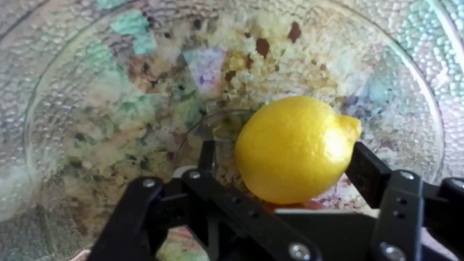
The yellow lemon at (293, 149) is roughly 6.0 cm across.
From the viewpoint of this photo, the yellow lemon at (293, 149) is 13.4 cm away.
